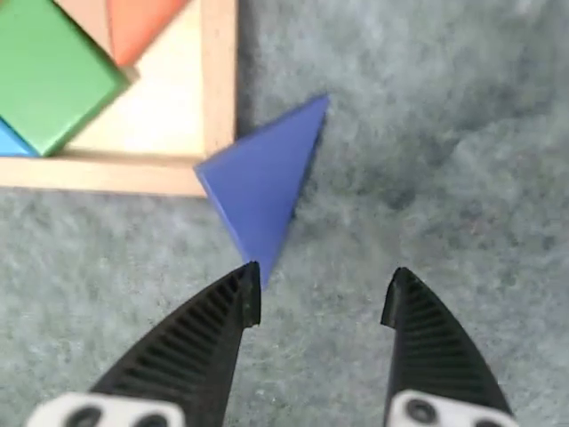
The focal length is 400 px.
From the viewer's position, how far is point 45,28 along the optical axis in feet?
0.383

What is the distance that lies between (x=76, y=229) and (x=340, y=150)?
0.323 feet

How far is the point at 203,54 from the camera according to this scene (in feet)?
0.392

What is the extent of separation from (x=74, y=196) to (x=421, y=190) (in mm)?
122

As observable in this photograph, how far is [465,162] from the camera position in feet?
0.456

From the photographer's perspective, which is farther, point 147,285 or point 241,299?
point 147,285

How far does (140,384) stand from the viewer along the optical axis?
7.9cm

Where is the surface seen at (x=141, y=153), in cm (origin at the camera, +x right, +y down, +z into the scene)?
(-4.6, -1.8, 13.5)

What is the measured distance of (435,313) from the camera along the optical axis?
0.333 ft

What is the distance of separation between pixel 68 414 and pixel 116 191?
86mm

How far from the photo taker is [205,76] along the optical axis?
4.79 inches

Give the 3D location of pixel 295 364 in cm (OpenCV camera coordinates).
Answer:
(0.6, 6.4, 16.6)

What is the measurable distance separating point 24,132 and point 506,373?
203mm

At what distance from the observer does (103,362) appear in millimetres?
165

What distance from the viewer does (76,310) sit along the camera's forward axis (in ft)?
0.514

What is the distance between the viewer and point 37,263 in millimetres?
150

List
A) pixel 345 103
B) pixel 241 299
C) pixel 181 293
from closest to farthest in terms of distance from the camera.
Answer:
pixel 241 299 → pixel 345 103 → pixel 181 293

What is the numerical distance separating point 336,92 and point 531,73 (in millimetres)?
62

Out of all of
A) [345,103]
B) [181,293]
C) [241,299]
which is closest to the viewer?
[241,299]

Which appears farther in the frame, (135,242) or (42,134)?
(135,242)

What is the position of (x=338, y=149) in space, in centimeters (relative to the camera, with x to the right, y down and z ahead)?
(2.0, -2.0, 13.8)

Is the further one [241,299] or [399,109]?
[399,109]

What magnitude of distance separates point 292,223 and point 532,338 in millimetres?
110
